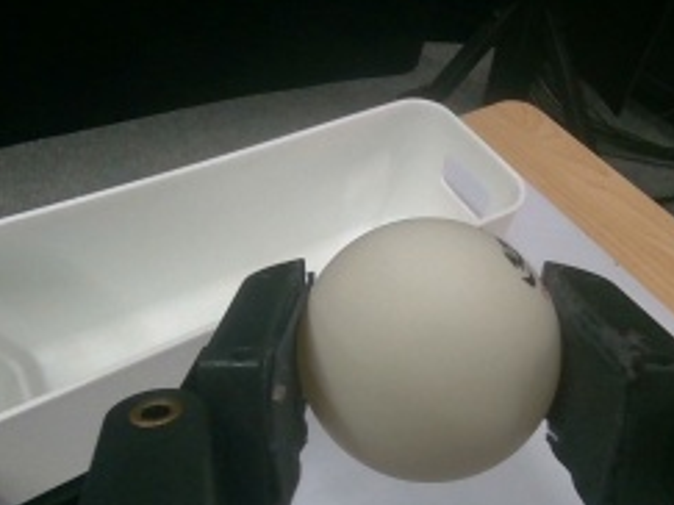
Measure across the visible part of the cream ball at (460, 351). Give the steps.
True span ≈ 3.7 cm
Edges: (303, 351), (558, 351)
Apparent span = 558 - 303 = 255 px
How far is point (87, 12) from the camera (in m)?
1.05
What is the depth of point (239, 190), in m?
0.32
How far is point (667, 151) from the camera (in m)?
1.49
